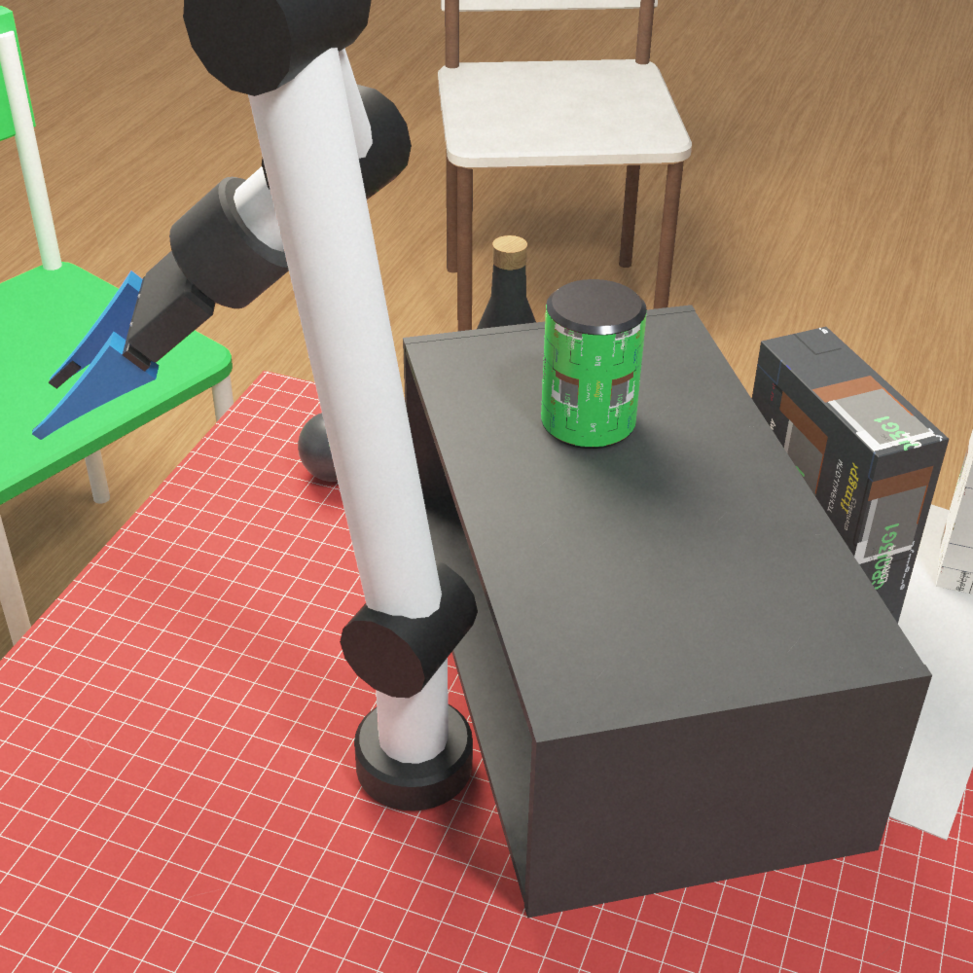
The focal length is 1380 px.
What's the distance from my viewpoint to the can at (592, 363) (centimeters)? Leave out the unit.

100.2

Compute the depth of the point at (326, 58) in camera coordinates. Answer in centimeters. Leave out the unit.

71.5

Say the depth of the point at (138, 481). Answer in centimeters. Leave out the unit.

243.4

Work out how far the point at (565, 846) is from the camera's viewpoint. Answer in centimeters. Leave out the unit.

90.0

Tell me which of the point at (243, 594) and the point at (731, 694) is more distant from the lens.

point at (243, 594)

